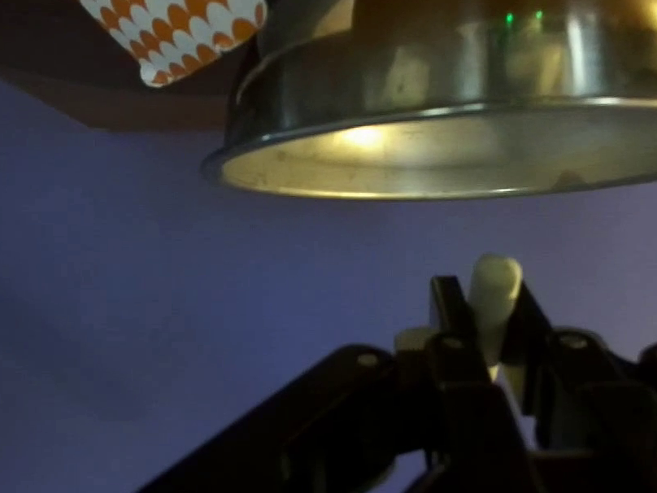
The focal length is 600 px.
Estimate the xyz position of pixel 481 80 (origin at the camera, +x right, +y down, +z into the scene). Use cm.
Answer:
(3.6, -3.9, 13.8)

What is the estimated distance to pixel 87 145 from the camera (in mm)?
510

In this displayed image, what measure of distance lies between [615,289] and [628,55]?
41.0 centimetres

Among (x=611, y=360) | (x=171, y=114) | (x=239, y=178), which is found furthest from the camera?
(x=171, y=114)

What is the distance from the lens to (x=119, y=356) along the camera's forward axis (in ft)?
1.67

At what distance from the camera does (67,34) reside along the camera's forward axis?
295mm

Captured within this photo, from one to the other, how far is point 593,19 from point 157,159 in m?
0.42

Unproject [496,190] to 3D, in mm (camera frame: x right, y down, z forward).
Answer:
(88, -29, 306)

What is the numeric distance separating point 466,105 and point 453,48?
0.054 feet

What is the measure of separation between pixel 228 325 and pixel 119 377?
100 mm

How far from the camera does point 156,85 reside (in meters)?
0.23

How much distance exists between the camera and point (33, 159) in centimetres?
51.0

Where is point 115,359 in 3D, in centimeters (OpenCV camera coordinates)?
(-17.7, 9.4, 51.1)

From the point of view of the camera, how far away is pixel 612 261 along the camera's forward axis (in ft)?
1.63

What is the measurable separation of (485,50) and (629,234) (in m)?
0.42

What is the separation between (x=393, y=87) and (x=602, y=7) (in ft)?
0.18

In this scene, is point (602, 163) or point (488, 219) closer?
point (602, 163)

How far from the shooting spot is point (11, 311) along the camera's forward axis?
20.18 inches

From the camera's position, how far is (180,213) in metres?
0.51

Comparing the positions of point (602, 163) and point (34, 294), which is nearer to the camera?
point (602, 163)

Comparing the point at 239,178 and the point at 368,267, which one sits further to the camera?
the point at 368,267

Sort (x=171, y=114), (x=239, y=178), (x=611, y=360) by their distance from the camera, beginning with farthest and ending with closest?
(x=171, y=114) → (x=239, y=178) → (x=611, y=360)

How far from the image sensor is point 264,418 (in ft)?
0.34
